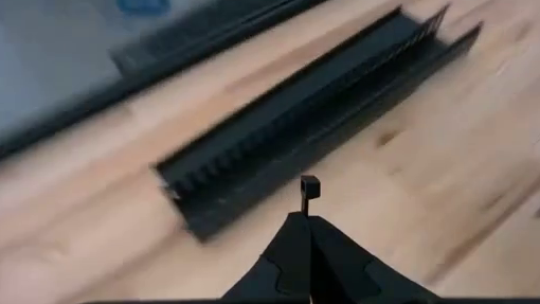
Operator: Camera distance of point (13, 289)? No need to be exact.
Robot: Looking through the camera, point (13, 289) is about 11 inches away.
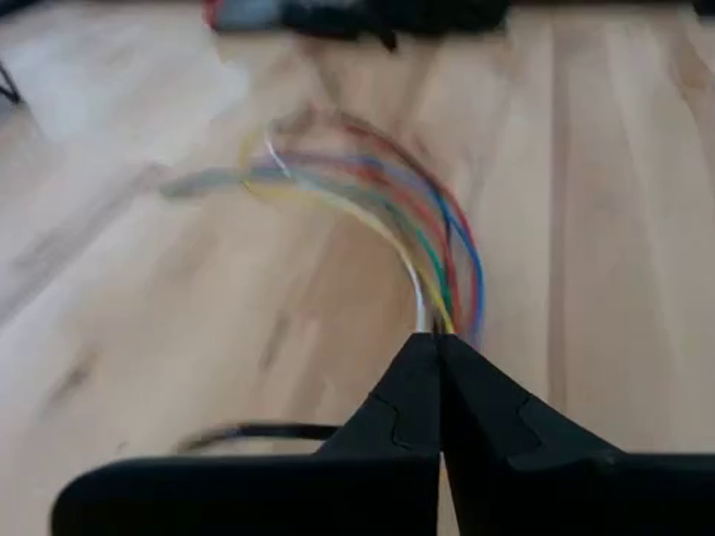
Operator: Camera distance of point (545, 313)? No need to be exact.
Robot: Looking through the camera, point (545, 313) is about 7 inches away.
